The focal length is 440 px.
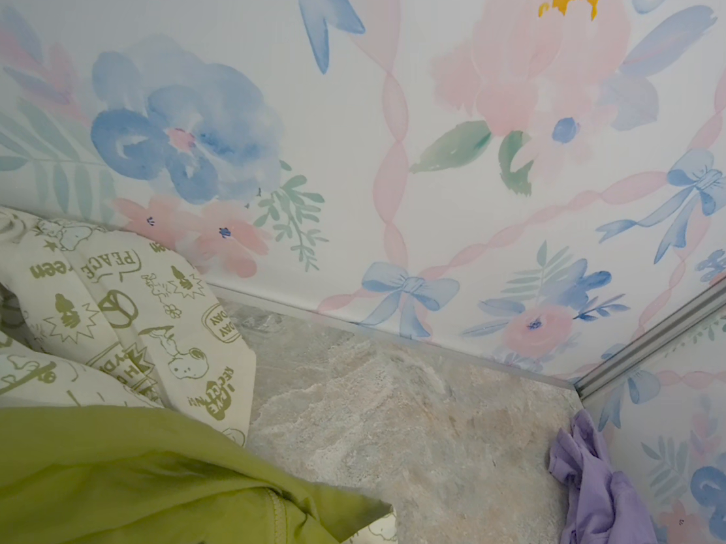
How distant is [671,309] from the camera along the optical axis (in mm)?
721

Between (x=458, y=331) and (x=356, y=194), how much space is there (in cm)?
29.7

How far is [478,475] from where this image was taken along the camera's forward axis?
20.94 inches

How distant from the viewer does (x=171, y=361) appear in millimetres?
373

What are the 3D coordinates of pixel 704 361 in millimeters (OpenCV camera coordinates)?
(601, 146, 684)

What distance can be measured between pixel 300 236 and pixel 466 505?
35.5 centimetres

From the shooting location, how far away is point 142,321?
1.234 feet

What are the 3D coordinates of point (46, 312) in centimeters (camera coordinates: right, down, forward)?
(-22.6, 3.0, 35.2)

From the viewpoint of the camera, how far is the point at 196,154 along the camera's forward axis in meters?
0.44

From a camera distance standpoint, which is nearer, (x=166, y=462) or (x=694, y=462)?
(x=166, y=462)

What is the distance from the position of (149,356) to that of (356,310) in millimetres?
297

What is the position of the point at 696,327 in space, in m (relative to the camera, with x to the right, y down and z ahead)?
(0.601, 0.093, 0.706)

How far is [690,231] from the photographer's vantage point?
594 mm

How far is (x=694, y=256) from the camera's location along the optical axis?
633 millimetres

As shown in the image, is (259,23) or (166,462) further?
(259,23)

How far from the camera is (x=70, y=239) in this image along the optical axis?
0.40m

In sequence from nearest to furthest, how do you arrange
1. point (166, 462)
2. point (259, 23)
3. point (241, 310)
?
point (166, 462) < point (259, 23) < point (241, 310)

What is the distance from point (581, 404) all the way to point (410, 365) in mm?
410

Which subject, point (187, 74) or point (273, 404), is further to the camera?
point (273, 404)

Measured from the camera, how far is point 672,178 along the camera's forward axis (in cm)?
52.4

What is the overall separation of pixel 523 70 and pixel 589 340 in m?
0.52

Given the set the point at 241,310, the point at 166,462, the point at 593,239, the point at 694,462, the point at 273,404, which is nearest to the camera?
the point at 166,462

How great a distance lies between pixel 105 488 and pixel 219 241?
0.29 metres
